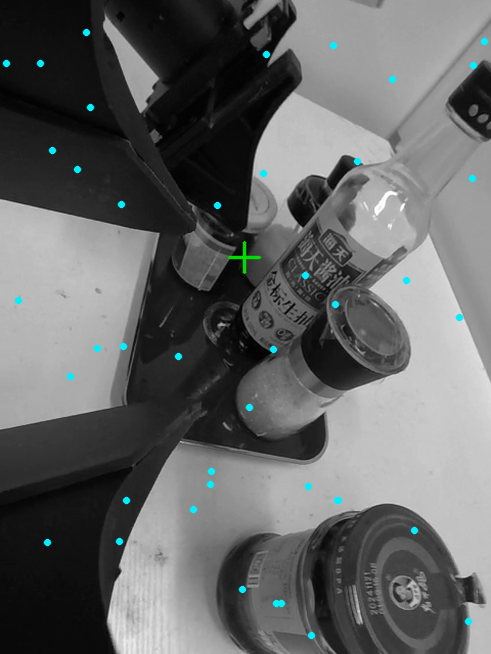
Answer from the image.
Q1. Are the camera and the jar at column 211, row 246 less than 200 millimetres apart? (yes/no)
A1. No.

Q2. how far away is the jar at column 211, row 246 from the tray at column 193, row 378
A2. About 106 millimetres.

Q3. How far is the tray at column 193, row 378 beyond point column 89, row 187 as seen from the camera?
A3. About 219 millimetres.

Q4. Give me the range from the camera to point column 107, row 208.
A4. About 117 millimetres.

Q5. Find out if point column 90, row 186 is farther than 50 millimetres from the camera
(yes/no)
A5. Yes.

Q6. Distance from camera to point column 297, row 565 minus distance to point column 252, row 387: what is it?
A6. About -116 millimetres.

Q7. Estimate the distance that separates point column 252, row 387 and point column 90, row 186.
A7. About 224 millimetres.

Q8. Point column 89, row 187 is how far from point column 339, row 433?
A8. About 317 millimetres.

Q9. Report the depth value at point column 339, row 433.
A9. About 361 millimetres.

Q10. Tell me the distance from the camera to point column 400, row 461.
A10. About 376 millimetres.

